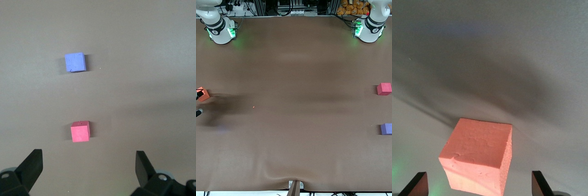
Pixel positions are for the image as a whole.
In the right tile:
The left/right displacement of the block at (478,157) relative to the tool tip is 0.002 metres left.
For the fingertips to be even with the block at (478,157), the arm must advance 0.008 metres.
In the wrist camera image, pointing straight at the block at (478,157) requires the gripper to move up.
